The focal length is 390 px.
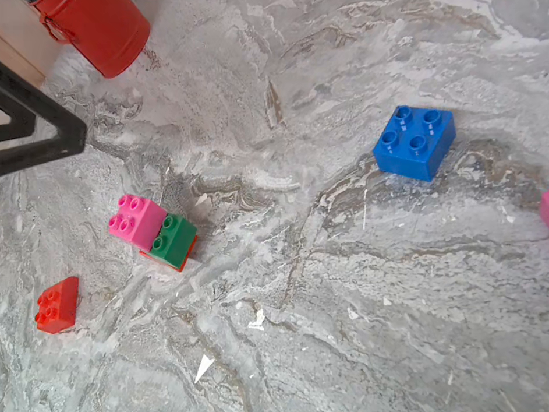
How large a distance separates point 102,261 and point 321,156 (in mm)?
227

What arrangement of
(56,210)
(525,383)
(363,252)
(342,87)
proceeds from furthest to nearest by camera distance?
(56,210) → (342,87) → (363,252) → (525,383)

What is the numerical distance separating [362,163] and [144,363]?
8.32 inches

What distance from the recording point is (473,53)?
0.923 ft

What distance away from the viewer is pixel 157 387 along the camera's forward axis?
0.878 ft

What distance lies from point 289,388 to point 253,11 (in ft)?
1.145

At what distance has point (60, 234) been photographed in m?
0.418

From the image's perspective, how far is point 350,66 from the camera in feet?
1.070

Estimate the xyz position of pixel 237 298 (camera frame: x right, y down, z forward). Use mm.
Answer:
(-28, 62, 273)

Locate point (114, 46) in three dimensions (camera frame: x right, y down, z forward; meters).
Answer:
(-0.203, -0.184, 0.488)

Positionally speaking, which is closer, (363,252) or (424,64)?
(363,252)

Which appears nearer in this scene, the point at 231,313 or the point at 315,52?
the point at 231,313

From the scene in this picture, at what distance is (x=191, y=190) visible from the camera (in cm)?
34.8

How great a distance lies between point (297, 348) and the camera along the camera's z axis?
0.778 feet

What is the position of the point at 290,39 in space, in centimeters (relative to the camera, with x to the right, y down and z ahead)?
(1.0, -13.7, 37.6)

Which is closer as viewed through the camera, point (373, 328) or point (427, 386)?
point (427, 386)

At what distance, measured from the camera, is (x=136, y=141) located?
0.429 m

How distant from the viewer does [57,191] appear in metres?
0.466

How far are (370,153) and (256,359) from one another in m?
0.148

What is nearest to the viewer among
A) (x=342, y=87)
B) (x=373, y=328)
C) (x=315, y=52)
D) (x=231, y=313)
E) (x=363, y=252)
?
(x=373, y=328)

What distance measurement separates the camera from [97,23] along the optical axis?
0.463 metres

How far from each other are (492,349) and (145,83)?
43.2 cm

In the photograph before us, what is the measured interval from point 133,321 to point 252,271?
0.116 m
